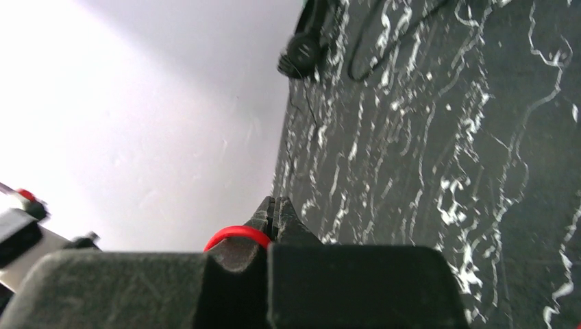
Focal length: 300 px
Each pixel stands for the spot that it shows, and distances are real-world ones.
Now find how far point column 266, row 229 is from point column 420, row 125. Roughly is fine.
about 27 cm
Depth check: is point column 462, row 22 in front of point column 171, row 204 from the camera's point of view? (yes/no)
yes
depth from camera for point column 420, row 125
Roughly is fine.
about 32 cm
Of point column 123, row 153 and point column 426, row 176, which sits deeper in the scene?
point column 123, row 153
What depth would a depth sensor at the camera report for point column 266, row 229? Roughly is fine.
about 10 cm
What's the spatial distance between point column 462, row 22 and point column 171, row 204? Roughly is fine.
about 73 cm
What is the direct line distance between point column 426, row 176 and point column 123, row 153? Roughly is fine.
about 69 cm
